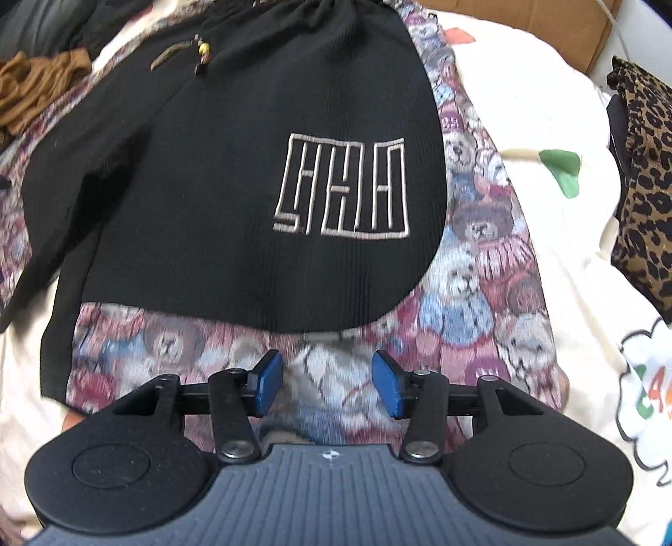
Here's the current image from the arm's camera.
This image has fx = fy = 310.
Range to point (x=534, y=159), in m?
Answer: 0.197m.
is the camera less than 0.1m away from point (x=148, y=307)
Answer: Nope.
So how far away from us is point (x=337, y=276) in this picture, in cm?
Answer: 17.0cm.
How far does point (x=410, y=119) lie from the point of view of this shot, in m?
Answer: 0.204m.
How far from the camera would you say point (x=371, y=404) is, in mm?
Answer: 147mm.
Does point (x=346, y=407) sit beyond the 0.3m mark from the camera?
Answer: Nope.
